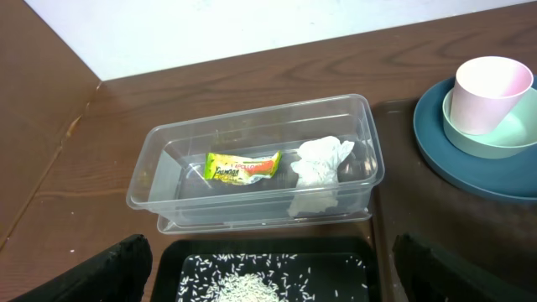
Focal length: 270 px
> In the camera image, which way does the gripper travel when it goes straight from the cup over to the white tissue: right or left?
left
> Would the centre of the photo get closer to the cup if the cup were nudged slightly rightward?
no
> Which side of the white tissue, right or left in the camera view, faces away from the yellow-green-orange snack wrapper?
right
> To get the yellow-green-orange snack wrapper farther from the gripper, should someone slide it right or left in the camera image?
left
